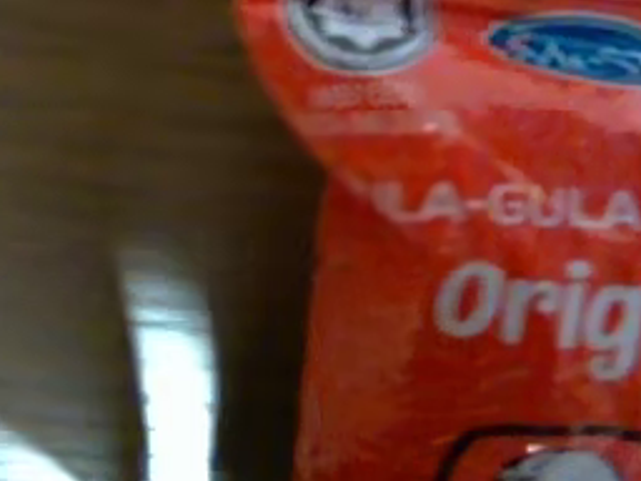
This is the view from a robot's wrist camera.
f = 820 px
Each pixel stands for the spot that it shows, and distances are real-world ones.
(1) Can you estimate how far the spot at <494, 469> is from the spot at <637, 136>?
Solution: Around 3.1 cm, point to point.
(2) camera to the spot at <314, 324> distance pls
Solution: It's 8.0 cm away.
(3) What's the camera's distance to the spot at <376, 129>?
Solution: Roughly 7.3 cm from the viewpoint.
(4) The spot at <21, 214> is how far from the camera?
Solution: Around 7.8 cm.
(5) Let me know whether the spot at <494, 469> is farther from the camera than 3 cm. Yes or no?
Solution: Yes.
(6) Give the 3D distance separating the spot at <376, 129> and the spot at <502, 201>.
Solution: Around 1.2 cm, point to point.
